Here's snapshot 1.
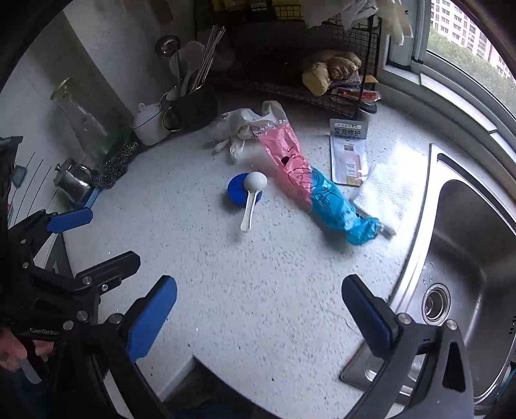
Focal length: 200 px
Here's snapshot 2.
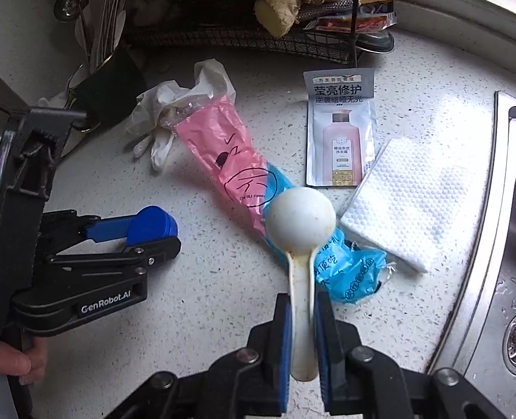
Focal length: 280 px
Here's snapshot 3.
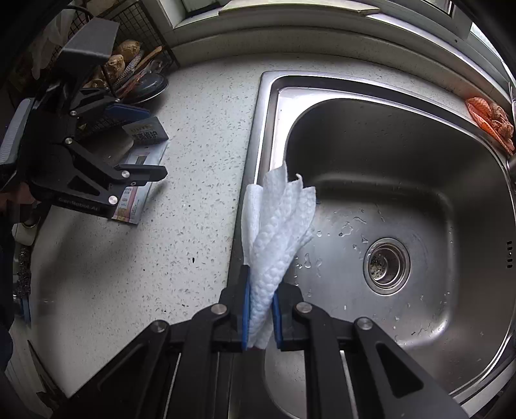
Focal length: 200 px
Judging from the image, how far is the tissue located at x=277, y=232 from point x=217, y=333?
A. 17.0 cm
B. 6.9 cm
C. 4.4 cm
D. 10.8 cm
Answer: B.
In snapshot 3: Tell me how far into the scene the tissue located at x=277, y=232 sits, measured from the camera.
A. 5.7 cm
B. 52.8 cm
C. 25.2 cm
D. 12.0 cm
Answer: D.
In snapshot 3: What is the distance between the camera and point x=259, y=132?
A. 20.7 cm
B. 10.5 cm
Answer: A.
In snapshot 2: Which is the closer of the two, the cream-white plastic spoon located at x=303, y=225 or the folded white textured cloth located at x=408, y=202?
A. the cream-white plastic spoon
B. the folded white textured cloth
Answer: A.
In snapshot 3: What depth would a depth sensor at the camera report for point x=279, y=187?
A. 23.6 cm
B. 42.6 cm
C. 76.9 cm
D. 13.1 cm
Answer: D.
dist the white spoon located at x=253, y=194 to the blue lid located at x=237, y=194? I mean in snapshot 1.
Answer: 2.0 cm
